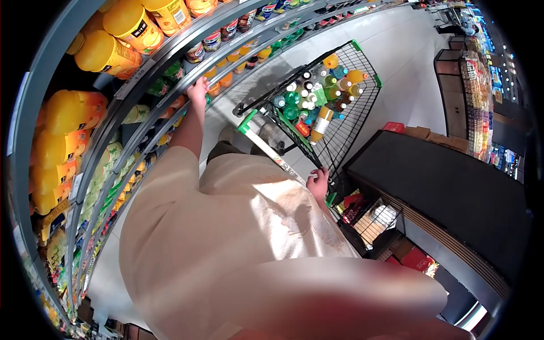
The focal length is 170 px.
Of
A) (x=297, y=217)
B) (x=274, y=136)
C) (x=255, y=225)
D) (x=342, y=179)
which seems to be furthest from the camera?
(x=342, y=179)

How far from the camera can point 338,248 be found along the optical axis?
281 mm

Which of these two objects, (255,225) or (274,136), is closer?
(255,225)

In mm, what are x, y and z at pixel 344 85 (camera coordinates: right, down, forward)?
(461, -568, 957)

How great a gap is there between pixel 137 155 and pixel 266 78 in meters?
1.218

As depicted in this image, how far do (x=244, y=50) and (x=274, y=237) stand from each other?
3.167 feet

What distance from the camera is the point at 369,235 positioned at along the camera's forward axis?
128.2 centimetres

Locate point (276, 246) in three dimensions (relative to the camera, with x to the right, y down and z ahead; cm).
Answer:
(0.4, 9.6, 21.5)

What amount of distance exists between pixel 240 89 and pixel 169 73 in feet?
3.517

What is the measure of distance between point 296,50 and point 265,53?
1.839 feet

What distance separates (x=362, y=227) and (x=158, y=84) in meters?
1.660

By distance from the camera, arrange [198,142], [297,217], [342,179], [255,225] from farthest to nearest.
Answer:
[342,179] > [198,142] > [297,217] > [255,225]

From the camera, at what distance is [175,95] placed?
20.75 inches

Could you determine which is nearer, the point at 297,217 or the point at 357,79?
the point at 297,217

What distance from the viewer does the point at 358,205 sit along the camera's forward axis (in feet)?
5.902

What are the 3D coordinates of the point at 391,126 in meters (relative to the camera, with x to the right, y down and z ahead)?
(1.555, -0.615, 1.846)

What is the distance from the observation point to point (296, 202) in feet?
1.177

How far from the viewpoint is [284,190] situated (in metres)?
0.364

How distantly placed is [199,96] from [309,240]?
1.817ft

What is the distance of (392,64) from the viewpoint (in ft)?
5.623

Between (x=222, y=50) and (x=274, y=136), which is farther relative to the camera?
(x=274, y=136)

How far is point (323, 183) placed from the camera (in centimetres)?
68.5

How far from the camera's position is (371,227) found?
1.265 metres
